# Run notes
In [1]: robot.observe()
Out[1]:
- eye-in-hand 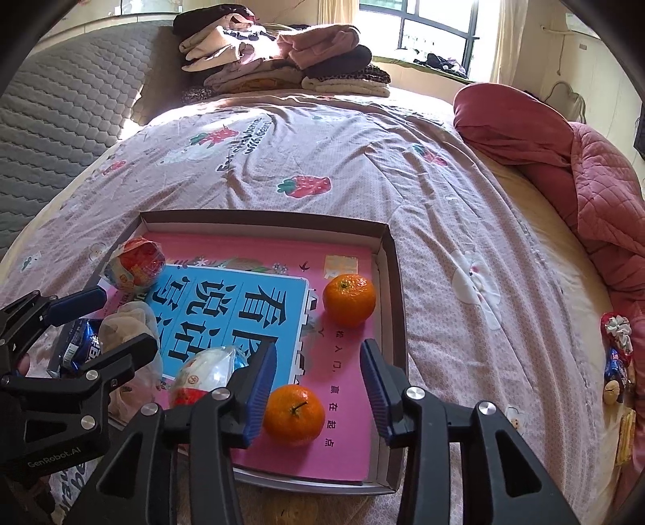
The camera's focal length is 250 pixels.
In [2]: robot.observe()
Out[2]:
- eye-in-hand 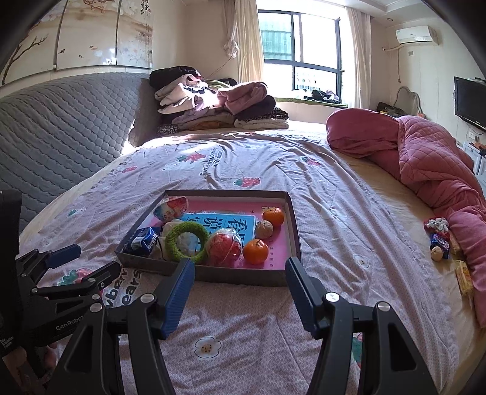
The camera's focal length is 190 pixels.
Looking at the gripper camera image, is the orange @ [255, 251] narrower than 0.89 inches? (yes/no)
no
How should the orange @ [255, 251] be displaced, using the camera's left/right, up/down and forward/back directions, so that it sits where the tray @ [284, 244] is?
2.1 inches right, 0.1 inches up and 1.8 inches forward
